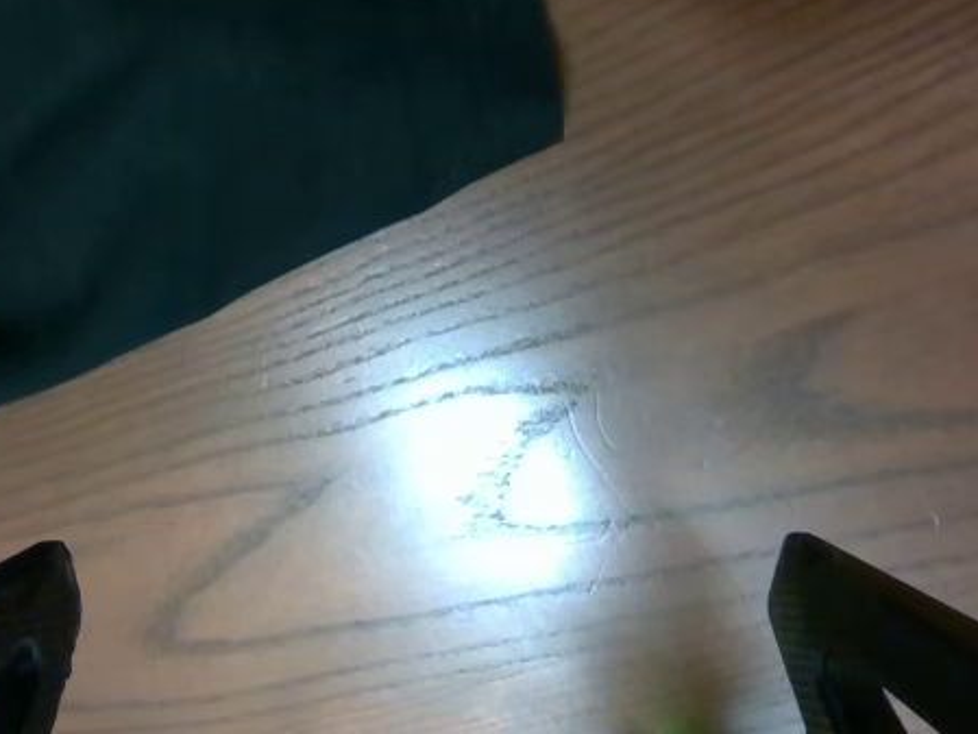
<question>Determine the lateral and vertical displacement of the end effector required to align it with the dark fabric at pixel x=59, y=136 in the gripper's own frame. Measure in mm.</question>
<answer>Go 102 millimetres left and 41 millimetres up.</answer>
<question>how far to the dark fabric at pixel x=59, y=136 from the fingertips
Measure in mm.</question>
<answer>That's about 170 millimetres.</answer>
